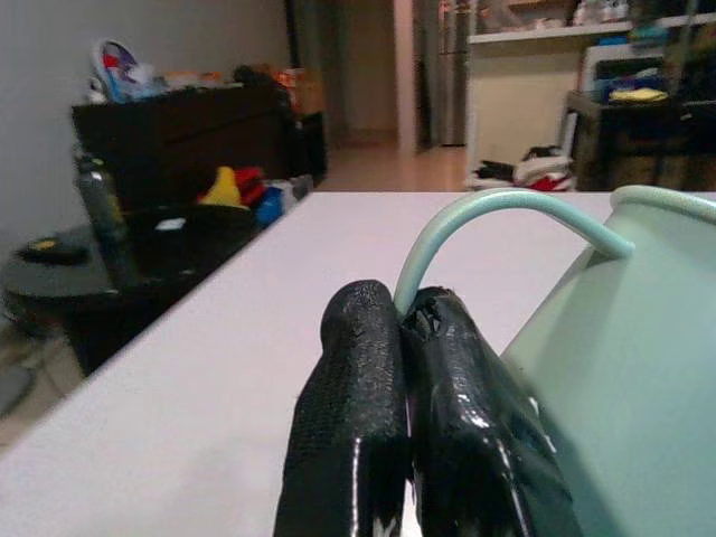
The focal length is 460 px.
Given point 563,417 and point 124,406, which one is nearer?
point 563,417

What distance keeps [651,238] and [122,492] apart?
1.028ft

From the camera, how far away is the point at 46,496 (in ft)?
0.928

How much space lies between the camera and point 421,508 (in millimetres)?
65

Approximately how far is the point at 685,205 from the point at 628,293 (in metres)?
0.023

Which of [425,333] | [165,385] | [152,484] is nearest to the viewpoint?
[425,333]

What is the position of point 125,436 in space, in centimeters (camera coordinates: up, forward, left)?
(-11.8, 31.9, 16.6)

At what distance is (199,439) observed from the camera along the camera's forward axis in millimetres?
313

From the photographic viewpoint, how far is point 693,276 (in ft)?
0.284

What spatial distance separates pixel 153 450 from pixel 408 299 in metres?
0.289

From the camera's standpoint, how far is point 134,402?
0.353 m

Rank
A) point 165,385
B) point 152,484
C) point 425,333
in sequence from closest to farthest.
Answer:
point 425,333
point 152,484
point 165,385

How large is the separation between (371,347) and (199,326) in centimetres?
41.9

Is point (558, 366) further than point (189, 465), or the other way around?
point (189, 465)

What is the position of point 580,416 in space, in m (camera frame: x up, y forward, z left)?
(-0.029, 0.088, -0.042)

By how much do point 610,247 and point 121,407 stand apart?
36.3 centimetres

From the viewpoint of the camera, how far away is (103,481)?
0.287 metres

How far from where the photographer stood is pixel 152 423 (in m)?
0.331

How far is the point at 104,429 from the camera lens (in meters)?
0.327

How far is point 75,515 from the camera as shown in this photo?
271 millimetres

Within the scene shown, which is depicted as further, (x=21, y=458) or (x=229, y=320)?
(x=229, y=320)

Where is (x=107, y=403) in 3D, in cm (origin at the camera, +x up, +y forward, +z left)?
(-10.5, 35.4, 19.8)

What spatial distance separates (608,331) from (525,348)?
2.1cm
